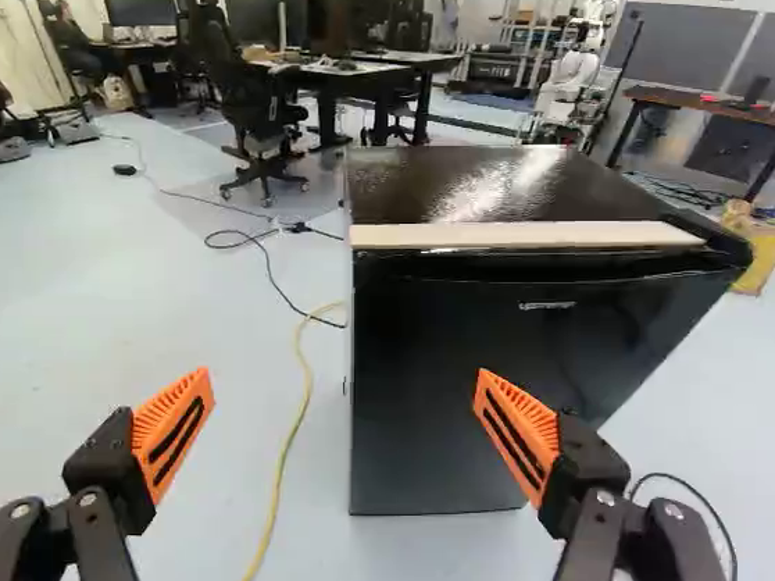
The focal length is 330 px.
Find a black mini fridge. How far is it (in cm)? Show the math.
Location: (572, 321)
Opposite edges: (350, 331), (690, 328)
Size in pixels = sqrt((690 - 350)**2 + (331 - 328)**2) = 340 px
Real size ~ 45.7 cm
Distance from the camera = focal length * real size / size in pixels = 330 * 45.7 / 340 = 44.4 cm
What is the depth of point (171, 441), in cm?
13.9
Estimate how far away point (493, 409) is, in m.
0.161
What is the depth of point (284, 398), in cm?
111.7
